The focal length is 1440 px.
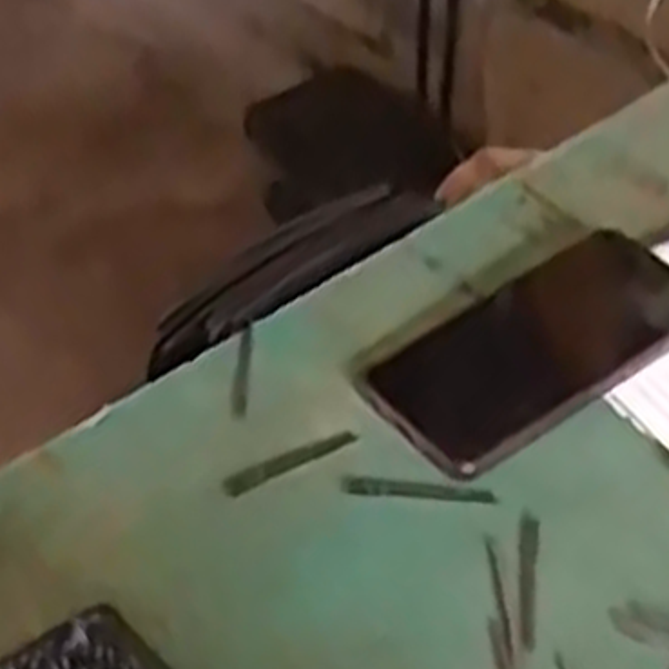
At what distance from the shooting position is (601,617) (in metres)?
0.57

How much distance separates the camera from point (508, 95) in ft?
4.98

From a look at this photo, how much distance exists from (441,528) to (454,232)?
0.637 feet

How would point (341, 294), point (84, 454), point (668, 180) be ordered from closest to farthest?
point (84, 454) < point (341, 294) < point (668, 180)

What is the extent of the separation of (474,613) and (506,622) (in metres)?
0.01

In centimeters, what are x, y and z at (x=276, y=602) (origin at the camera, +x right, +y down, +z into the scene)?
(-2.3, 10.8, 57.0)

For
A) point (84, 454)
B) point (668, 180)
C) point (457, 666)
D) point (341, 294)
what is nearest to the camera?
point (457, 666)

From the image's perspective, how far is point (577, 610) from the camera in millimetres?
570

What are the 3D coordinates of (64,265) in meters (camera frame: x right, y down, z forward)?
(-0.324, -0.082, 1.730)

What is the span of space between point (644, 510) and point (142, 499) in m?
0.21

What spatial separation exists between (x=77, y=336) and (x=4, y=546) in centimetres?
114.3

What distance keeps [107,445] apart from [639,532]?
23.1 cm

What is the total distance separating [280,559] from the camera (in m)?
0.59

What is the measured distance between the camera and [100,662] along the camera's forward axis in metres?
0.45

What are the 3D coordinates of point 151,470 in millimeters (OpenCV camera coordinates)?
(-79, 59, 615)

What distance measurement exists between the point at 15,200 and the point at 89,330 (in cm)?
19.1

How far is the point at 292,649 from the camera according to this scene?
554mm

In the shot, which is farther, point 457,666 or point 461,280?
point 461,280

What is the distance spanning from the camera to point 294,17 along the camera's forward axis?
174.1 centimetres

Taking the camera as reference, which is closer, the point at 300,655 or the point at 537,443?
the point at 300,655

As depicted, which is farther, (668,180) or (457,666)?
(668,180)

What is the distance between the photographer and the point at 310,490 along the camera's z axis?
2.017 feet

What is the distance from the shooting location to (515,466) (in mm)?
621
